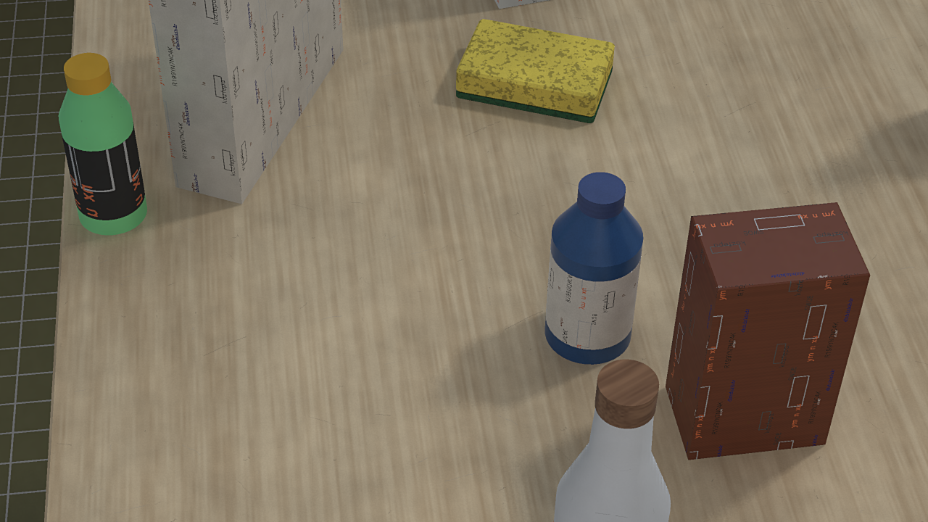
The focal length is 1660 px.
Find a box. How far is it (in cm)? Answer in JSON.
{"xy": [763, 328], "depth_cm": 98.3}
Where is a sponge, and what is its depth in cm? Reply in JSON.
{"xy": [535, 70], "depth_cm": 130.1}
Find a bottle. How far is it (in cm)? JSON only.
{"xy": [593, 273], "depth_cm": 106.0}
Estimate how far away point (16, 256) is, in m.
2.410
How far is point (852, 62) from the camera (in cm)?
135.9
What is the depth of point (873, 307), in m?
1.163
